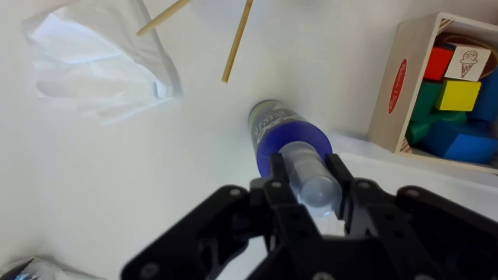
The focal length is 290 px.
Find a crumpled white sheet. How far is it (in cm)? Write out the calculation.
Position in the image: (97, 73)
Endpoints: (36, 81), (158, 39)
Size in pixels = sqrt((158 - 36)^2 + (81 - 39)^2) = 129 px
True size ≈ 13.6 cm
Distance from the camera = focal length * true size / size in pixels = 290 * 13.6 / 129 = 30.6 cm
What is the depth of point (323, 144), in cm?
20.1
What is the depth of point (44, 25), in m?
0.268
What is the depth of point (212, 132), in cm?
33.7
